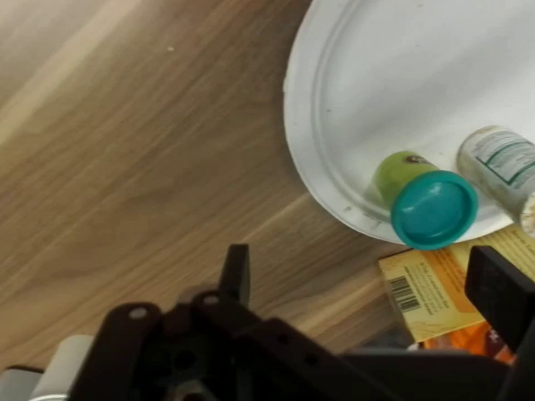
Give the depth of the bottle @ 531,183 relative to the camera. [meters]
Roughly 0.216 meters.
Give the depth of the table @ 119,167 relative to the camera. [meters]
Roughly 0.263 meters.
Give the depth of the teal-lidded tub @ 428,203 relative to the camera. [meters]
Roughly 0.236 meters.
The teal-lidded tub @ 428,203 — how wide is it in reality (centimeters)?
Roughly 4.7 centimeters.
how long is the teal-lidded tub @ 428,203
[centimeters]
Roughly 6.8 centimeters.
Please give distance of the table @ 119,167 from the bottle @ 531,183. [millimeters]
Roughly 242 millimeters.
